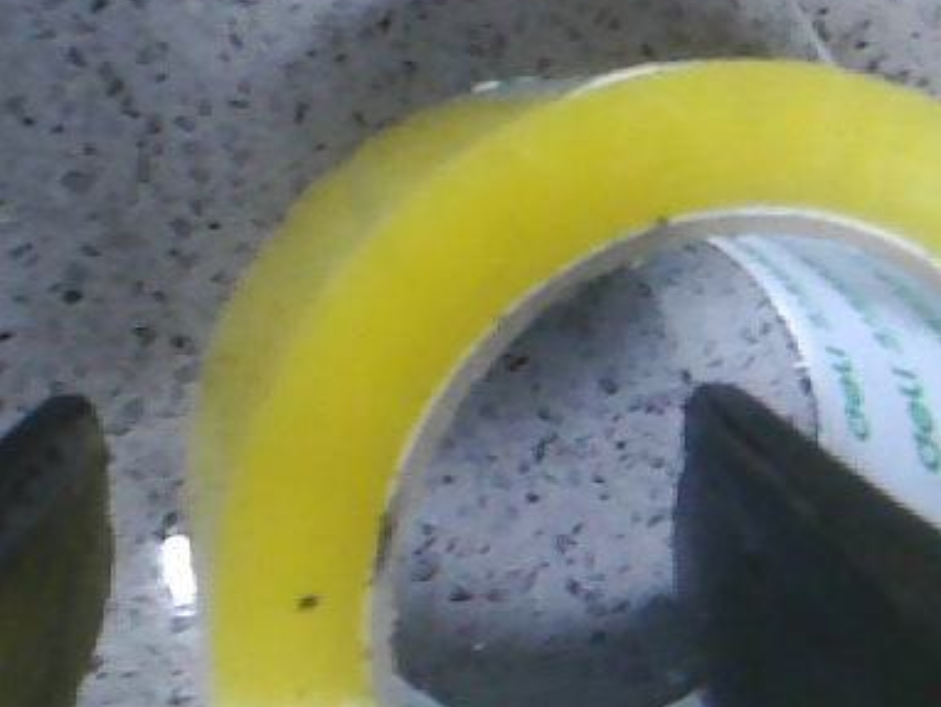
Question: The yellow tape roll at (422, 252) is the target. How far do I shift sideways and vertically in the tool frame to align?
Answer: right 0.3 centimetres, then up 2.7 centimetres

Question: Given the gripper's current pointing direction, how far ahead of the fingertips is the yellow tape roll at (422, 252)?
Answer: 0.5 centimetres

